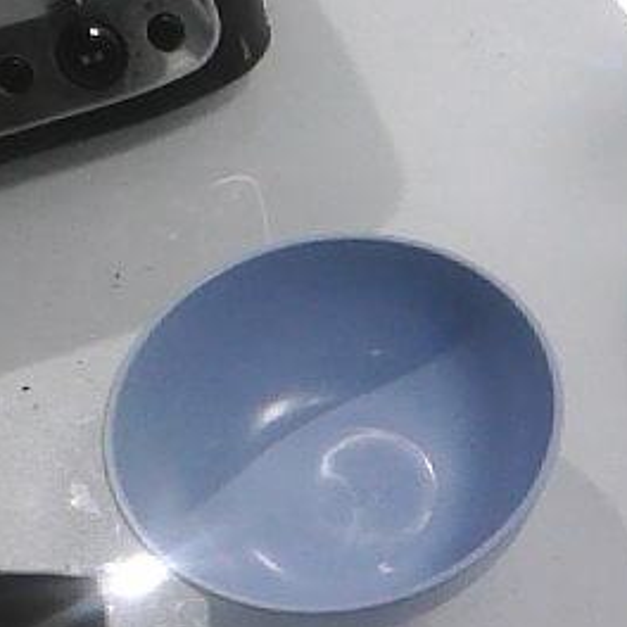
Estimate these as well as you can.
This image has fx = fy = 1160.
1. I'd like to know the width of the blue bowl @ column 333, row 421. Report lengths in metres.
roughly 0.132 m
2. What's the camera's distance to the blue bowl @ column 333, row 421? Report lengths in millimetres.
roughly 396 mm
